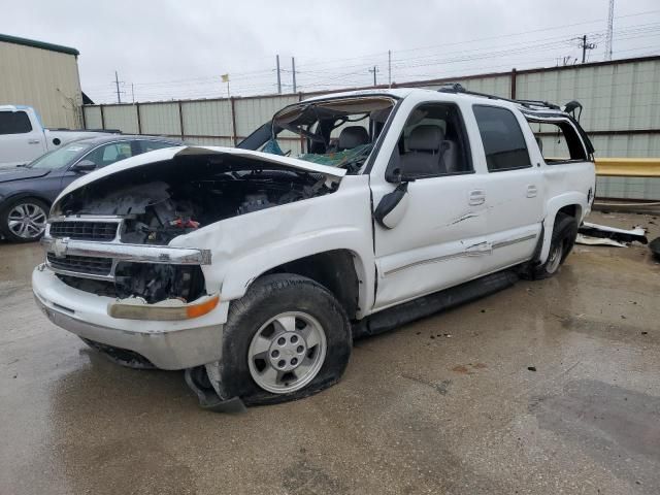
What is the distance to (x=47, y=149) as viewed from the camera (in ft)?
36.3

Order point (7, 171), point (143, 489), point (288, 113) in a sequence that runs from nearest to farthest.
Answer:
point (143, 489) → point (288, 113) → point (7, 171)

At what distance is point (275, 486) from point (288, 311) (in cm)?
92

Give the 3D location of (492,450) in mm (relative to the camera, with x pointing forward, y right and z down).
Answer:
(2668, 815, 1016)

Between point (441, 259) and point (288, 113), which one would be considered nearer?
point (441, 259)

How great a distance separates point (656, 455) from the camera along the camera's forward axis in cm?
261

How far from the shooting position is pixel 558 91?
1006 centimetres

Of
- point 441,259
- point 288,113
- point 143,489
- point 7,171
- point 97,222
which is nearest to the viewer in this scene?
point 143,489

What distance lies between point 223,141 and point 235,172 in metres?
12.7

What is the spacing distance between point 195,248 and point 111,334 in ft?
2.07

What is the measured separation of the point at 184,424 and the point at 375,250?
5.05 ft

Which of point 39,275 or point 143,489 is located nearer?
point 143,489

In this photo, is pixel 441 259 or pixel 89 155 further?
pixel 89 155

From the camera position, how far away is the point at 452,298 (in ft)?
14.4

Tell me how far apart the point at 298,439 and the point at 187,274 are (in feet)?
3.39

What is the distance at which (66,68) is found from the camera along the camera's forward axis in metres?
20.5

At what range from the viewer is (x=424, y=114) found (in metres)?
4.03

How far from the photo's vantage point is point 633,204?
375 inches

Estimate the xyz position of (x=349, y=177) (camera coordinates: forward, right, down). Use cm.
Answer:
(329, 12, -43)

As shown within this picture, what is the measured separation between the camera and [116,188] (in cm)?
323

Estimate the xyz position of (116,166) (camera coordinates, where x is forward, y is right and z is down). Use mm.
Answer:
(3012, -1212, -458)

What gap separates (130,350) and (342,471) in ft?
4.00

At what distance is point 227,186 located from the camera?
11.4ft
